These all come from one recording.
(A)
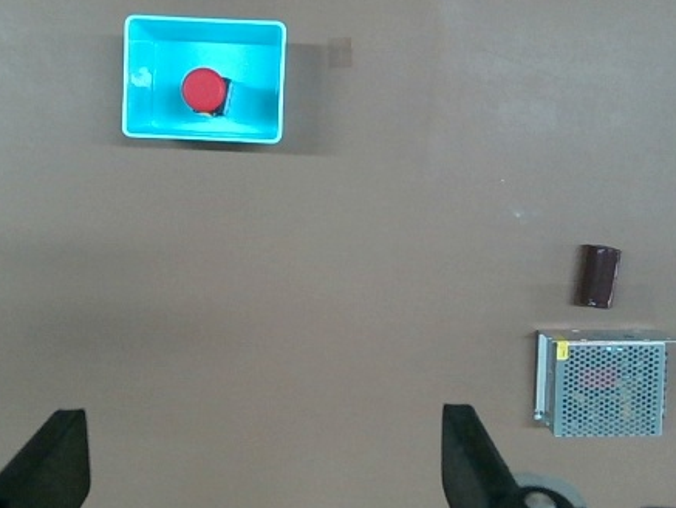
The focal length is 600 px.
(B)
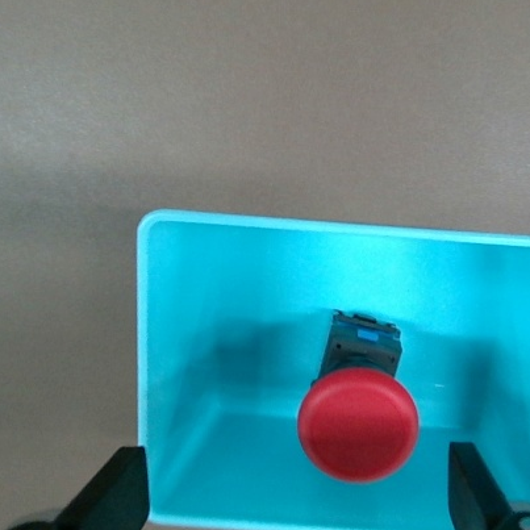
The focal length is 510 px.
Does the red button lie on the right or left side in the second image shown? Right.
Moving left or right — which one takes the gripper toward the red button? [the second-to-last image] Left.
